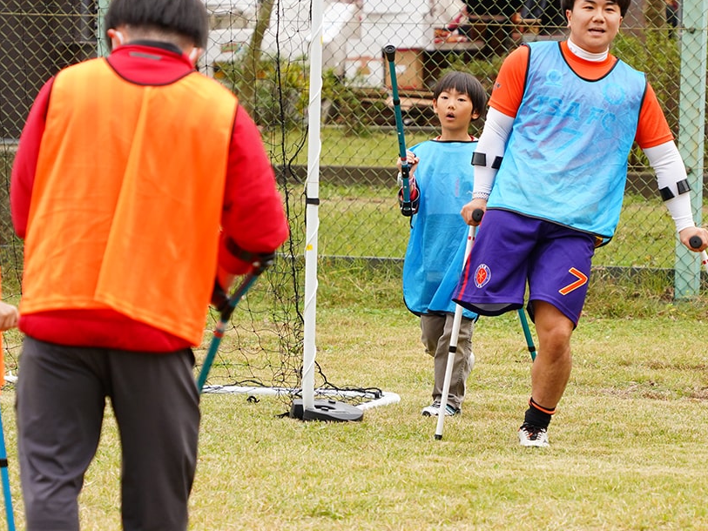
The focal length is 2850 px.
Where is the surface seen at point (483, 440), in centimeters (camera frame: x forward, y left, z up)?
(1162, -53, -71)

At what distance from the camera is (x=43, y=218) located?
20.6 feet

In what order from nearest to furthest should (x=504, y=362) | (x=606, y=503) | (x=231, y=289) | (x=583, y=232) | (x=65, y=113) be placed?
(x=65, y=113)
(x=231, y=289)
(x=606, y=503)
(x=583, y=232)
(x=504, y=362)

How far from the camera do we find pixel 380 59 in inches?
941

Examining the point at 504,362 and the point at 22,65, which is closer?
the point at 504,362

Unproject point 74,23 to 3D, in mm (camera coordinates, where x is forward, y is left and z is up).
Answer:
(19842, 1935, 1673)

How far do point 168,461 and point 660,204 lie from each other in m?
15.9

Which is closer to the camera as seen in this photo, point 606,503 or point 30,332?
point 30,332

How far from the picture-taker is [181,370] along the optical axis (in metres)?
6.40

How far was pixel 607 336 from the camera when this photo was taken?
55.7ft

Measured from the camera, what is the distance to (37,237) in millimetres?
6302

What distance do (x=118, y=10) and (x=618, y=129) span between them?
16.3ft

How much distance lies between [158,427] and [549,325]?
4.93 m

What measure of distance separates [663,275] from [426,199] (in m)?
6.00

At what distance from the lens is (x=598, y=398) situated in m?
13.6

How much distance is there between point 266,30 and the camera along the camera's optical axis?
19.5 meters

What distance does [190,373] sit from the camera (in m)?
6.44

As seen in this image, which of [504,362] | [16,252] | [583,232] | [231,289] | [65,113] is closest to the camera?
[65,113]

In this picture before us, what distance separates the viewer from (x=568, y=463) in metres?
10.7

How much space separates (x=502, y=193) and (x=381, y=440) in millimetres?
1107

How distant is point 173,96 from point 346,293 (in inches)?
506

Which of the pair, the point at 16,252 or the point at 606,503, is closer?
the point at 606,503

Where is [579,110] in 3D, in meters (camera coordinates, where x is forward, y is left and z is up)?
(11.08, -0.88, 0.60)
